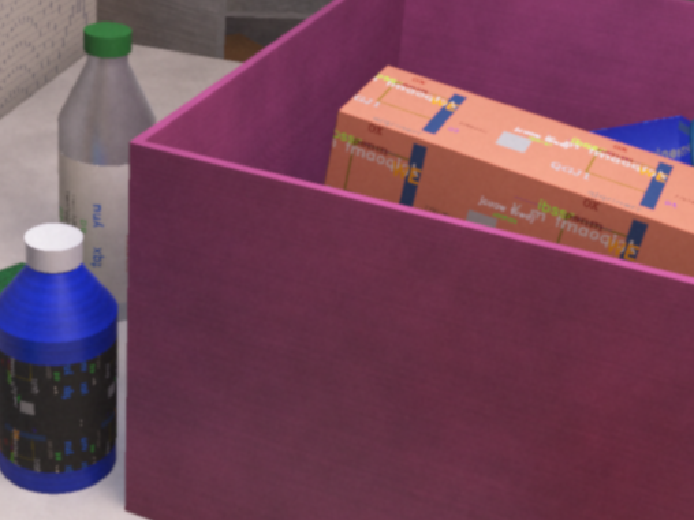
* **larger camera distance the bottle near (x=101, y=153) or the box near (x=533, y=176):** the bottle
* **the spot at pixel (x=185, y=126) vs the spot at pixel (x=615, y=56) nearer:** the spot at pixel (x=185, y=126)
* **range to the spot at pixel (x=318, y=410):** 62.1 cm
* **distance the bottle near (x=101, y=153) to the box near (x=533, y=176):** 29.5 cm
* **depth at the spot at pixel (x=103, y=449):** 71.2 cm
